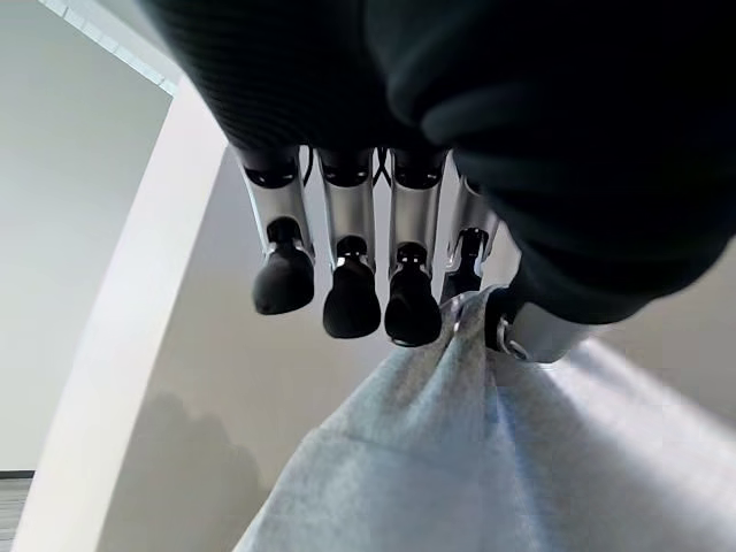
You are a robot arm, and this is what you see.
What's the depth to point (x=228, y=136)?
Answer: 8.8 centimeters
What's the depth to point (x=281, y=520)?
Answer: 10.3 centimeters
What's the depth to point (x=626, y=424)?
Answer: 12.9 centimeters
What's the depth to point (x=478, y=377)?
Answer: 12.1 centimeters
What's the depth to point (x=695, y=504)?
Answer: 11.6 centimeters
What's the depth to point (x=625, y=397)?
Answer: 13.8 centimeters
